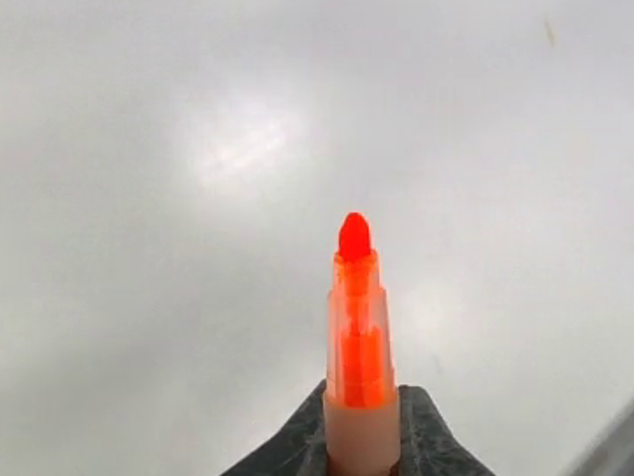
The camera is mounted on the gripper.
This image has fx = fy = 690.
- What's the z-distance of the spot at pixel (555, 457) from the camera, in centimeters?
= 28.6
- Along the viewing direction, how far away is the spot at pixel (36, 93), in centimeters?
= 23.6
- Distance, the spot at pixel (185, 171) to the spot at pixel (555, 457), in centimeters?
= 19.5
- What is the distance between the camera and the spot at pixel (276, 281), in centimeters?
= 25.4
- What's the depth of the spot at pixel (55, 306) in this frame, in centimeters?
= 22.4
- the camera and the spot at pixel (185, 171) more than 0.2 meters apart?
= Yes.
